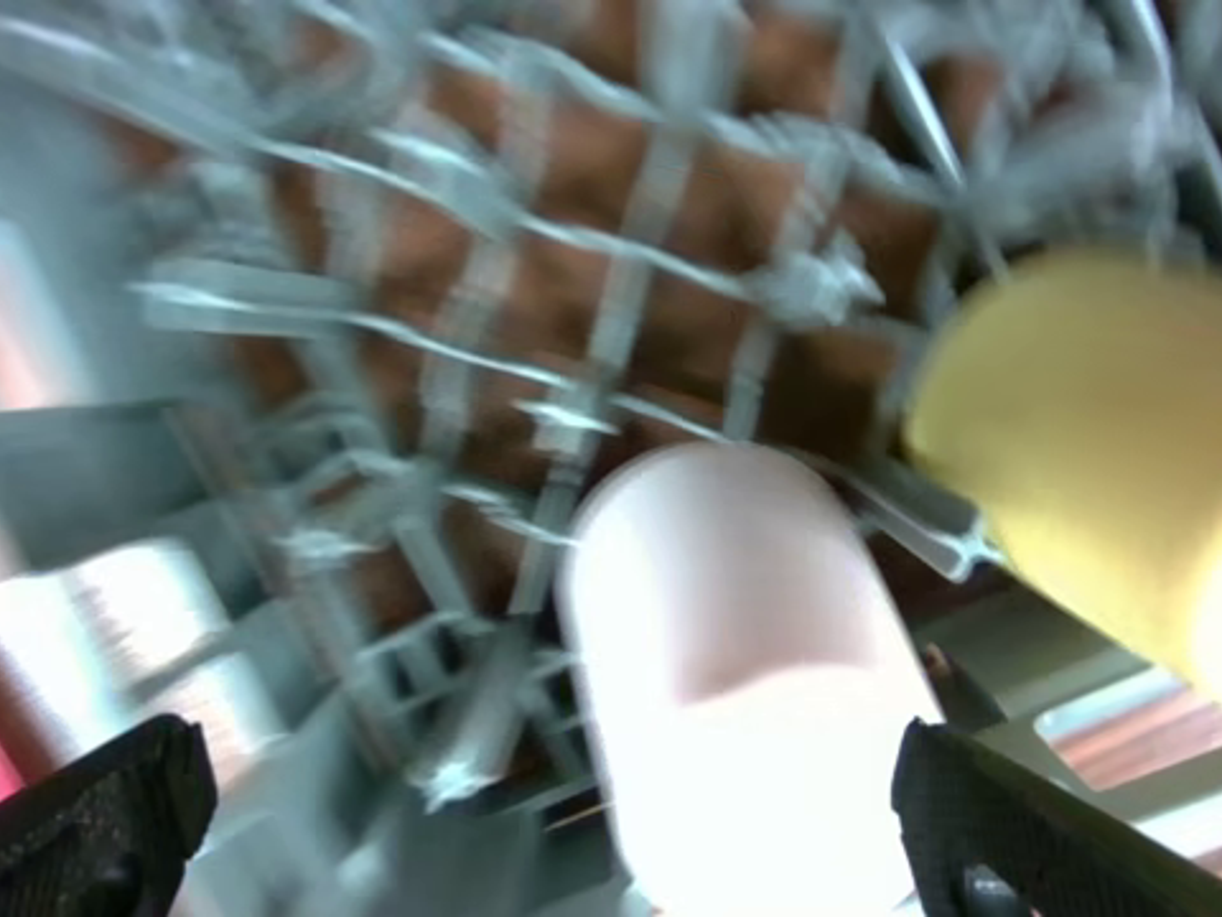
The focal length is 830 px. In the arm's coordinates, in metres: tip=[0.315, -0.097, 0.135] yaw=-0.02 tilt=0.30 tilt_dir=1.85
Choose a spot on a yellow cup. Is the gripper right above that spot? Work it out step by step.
Yellow cup: at (1172, 459)
Where the gripper would land: (599, 509)
Offset right in the picture ≈ 0.092 m
Offset up in the picture ≈ 0.031 m
Picture right, in the arm's axes = (cos(yaw), sin(yaw)) = (cos(-0.02), sin(-0.02)) = (1.000, -0.020)
Picture up, in the arm's axes = (-sin(yaw), cos(yaw)) = (0.020, 1.000)
Move = offset right × picture right + offset up × picture up = 0.092 × (1.000, -0.020) + 0.031 × (0.020, 1.000) = (0.093, 0.029) m
Target = tip + move = (0.315, -0.097) + (0.093, 0.029) = (0.408, -0.068) m
Distance to move = √(0.093² + 0.029²) = 0.097 m
Lined up (within 0.02 m)? 0.097 ≥ 0.02, so no
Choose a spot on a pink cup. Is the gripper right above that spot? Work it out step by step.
Pink cup: at (739, 666)
Where the gripper would land: (599, 509)
Offset right in the picture ≈ 0.026 m
Offset up in the picture ≈ -0.004 m
Picture right, in the arm's axes = (cos(yaw), sin(yaw)) = (cos(-0.02), sin(-0.02)) = (1.000, -0.020)
Picture up, in the arm's axes = (-sin(yaw), cos(yaw)) = (0.020, 1.000)
Move = offset right × picture right + offset up × picture up = 0.026 × (1.000, -0.020) + (-0.004) × (0.020, 1.000) = (0.026, -0.005) m
Target = tip + move = (0.315, -0.097) + (0.026, -0.005) = (0.341, -0.102) m
Distance to move = √(0.026² + (-0.005)²) = 0.026 m
Lined up (within 0.02 m)? 0.026 ≥ 0.02, so no
